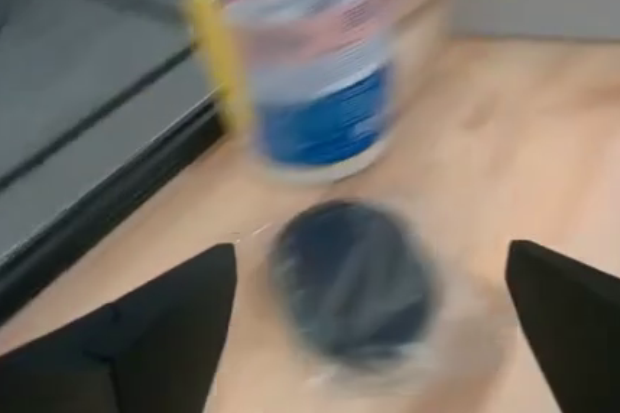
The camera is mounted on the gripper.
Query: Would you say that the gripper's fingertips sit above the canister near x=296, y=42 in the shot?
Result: no
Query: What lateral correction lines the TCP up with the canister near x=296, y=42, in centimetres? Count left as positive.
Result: 2.9
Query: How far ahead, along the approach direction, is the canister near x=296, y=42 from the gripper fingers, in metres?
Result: 0.130
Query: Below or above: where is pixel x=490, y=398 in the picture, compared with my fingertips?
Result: below
